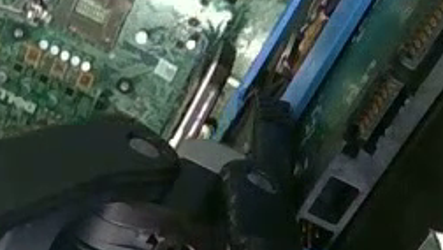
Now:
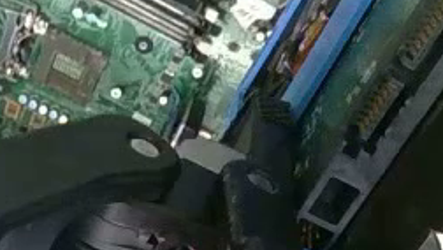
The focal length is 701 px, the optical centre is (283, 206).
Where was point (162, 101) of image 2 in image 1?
[190, 45]
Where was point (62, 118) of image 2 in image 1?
[85, 64]
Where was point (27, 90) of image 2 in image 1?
[48, 36]
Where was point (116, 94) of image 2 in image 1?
[142, 38]
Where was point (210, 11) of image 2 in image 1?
out of view
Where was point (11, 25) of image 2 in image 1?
out of view
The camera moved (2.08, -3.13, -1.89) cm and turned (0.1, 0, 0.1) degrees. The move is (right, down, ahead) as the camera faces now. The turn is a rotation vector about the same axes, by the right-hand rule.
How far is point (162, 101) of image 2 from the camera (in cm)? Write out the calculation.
In image 1: (190, 45)
Lens distortion: small
Without the rotation = (190, 45) rotated by (-0.1, 0, -0.1) degrees = (190, 46)
Disparity in y = 46 - 101 = -55 px
Pixels from centre = 46 - 206 = -160 px
Depth = (focal length * move down - pixels from centre * move ahead) / disparity = (701 * (-3.13) - (-160) * (-1.89)) / (-55) = (-2194.13 - 302.4) / (-55) = -2496.53 / (-55) = 45.4 cm
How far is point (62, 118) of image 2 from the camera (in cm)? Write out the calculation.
In image 1: (85, 64)
Lens distortion: small
Without the rotation = (85, 64) rotated by (-0.1, 0, -0.1) degrees = (85, 66)
Disparity in y = 66 - 118 = -52 px
Pixels from centre = 66 - 206 = -140 px
Depth = (focal length * move down - pixels from centre * move ahead) / disparity = (701 * (-3.13) - (-140) * (-1.89)) / (-52) = (-2194.13 - 264.6) / (-52) = -2458.73 / (-52) = 47.3 cm
